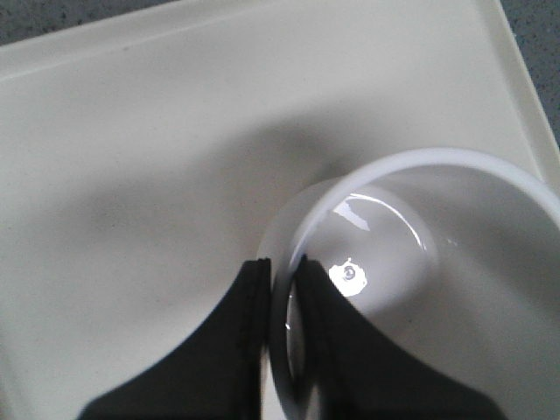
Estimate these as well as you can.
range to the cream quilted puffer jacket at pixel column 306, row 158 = Not found
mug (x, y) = column 421, row 262
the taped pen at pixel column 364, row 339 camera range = Taped pen not found
